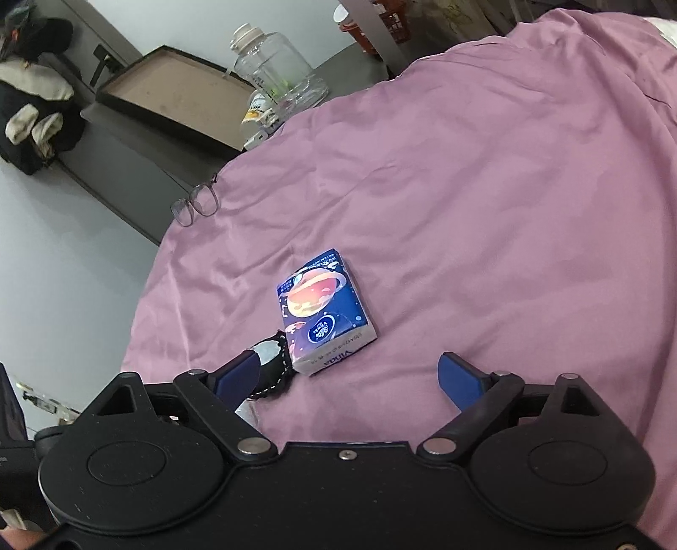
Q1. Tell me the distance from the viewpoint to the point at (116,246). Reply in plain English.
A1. Around 122.9 centimeters.

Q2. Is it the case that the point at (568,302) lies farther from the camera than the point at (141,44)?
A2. No.

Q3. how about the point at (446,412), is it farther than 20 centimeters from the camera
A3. No.

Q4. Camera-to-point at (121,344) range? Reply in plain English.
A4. Depth: 113.9 centimeters.

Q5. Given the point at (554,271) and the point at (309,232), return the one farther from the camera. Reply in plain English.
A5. The point at (309,232).

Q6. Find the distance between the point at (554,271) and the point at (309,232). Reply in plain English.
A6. Close to 19.8 centimeters.

